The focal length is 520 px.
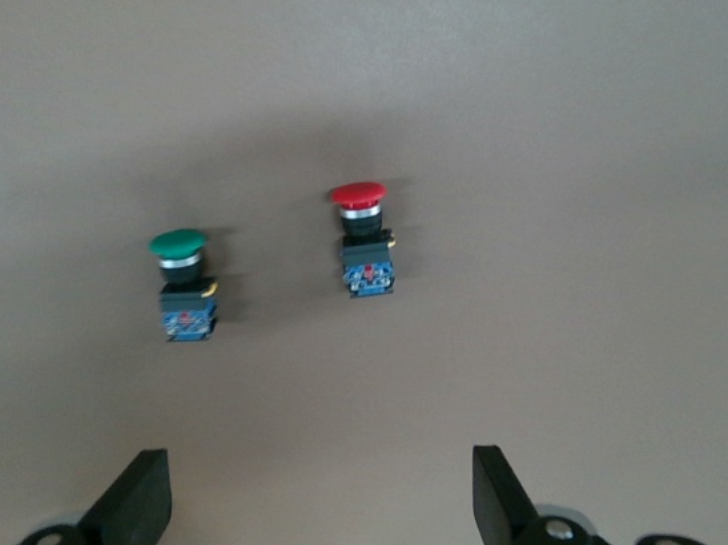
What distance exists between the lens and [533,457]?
46.8 cm

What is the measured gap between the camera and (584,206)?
38.9 cm

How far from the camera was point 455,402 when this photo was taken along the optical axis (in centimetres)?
44.5

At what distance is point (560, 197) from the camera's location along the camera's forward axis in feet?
1.27

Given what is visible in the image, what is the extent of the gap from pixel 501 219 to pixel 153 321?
0.28 meters

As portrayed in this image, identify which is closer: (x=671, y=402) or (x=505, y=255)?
(x=505, y=255)

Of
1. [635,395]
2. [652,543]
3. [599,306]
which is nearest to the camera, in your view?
[652,543]

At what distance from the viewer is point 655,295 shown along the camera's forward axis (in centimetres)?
41.7

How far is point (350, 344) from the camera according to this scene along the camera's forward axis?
423mm

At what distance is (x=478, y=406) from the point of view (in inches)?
17.59

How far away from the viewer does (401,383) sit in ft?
1.43

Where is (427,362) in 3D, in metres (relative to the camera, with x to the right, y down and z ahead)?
(0.053, 0.075, 0.431)

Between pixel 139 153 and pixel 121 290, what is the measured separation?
4.31 inches

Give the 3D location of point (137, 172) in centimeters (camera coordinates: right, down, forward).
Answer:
(-16.4, -7.3, 36.8)

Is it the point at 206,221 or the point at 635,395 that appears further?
the point at 635,395

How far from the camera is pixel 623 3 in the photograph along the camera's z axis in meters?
0.34

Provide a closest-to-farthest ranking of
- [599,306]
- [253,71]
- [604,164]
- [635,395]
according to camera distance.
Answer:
1. [253,71]
2. [604,164]
3. [599,306]
4. [635,395]

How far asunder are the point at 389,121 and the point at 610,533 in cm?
44.8

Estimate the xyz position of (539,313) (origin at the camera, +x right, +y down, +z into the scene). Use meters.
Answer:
(0.142, 0.033, 0.418)

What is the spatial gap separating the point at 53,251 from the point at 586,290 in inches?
16.37

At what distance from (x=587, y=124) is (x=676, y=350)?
8.31 inches

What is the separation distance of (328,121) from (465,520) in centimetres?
38.6
